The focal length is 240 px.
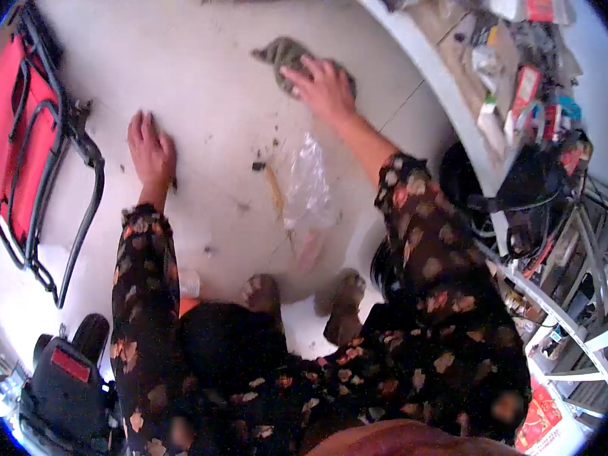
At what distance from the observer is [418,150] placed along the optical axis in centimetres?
49.1

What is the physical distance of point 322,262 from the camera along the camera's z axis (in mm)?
641

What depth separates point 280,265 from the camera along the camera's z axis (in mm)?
600

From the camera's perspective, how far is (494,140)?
0.24 meters

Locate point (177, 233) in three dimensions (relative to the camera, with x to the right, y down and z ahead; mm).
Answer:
(-297, 16, 496)

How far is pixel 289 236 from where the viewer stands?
0.56 metres

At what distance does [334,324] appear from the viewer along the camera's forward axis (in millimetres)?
704

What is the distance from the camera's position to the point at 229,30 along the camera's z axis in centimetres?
36.6

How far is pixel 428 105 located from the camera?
438mm

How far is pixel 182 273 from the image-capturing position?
534mm

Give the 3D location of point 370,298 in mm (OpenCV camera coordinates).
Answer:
(205, 217, 676)

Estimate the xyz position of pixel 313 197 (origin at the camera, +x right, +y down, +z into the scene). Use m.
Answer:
(0.021, -0.068, 0.525)
